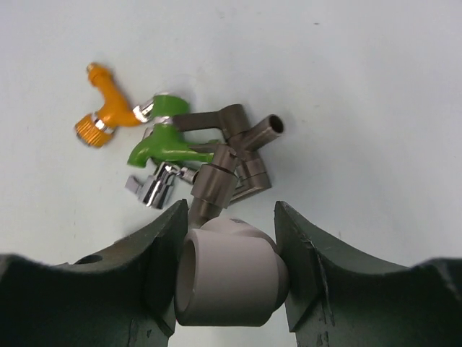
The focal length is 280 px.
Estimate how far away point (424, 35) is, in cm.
22.9
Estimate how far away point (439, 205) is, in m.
0.22
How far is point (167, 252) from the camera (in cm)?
10.0
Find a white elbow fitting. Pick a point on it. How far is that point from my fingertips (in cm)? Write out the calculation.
Where the fingertips would meet: at (231, 207), depth ≈ 14.9 cm
White elbow fitting: at (233, 275), depth ≈ 10.0 cm
Forward = object depth - fingertip depth = 10.0 - 14.9 = -4.9 cm
Right of the fingertips ≈ 0.1 cm
Down from the fingertips ≈ 1.9 cm
Straight-line distance = sqrt(forward^2 + right^2 + down^2) = sqrt((-4.9)^2 + 0.1^2 + 1.9^2) = 5.3 cm
